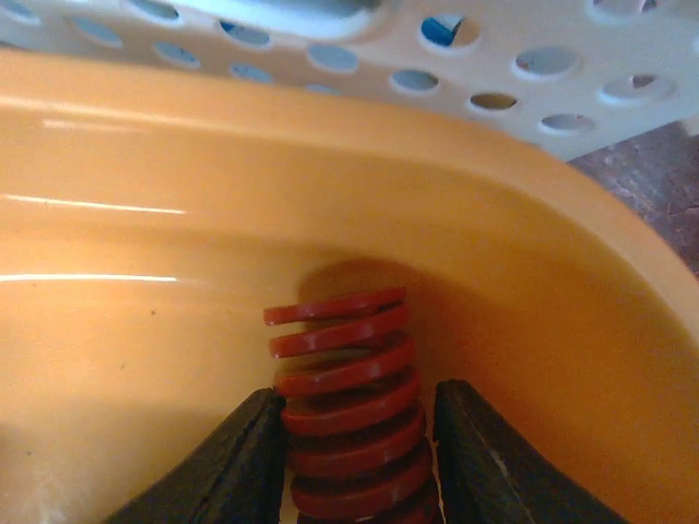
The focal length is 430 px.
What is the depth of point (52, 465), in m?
0.09
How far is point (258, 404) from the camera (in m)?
0.08
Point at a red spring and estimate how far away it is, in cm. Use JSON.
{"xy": [360, 453], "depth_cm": 7.6}
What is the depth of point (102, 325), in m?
0.09
